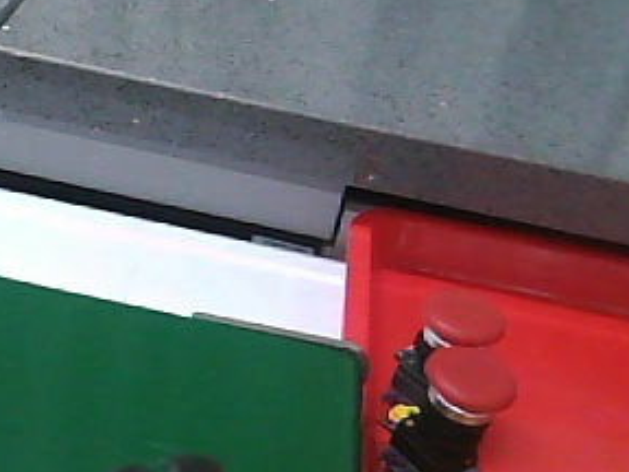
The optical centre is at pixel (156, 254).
Q: Using a camera-centered coordinate system with x right, y up, z backward, where is the red button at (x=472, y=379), in inches?
A: (5.1, -2.0, -17.5)
